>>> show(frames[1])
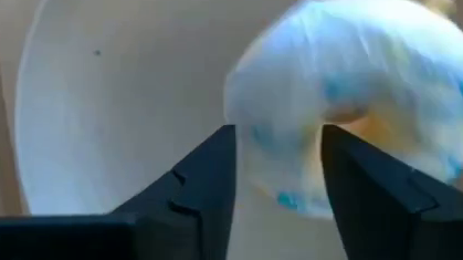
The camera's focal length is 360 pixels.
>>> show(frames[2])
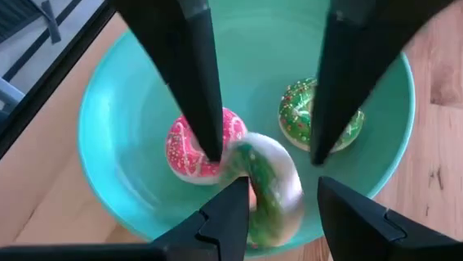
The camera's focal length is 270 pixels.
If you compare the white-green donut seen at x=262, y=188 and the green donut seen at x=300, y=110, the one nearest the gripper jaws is the white-green donut.
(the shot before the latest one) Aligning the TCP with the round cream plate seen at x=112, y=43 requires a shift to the left.
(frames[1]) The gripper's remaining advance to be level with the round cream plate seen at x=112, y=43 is 2.2 inches.
